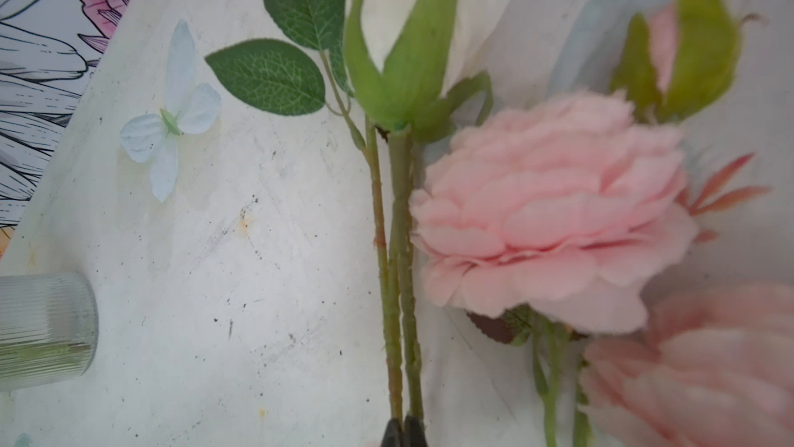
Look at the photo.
- what sideways move puts the gripper in line with the pale pink flower located at (x=551, y=222) (cm)? No need to be exact. Write numbers in words.
- Three centimetres to the right
- which way in the cam pic up or down so the jaws face the pale pink flower located at (x=551, y=222)
- Up
- whats the distance to the stem located at (x=416, y=398) from the gripper fingers
Measure in cm. No need to be exact. Write numbers in words.
- Three centimetres
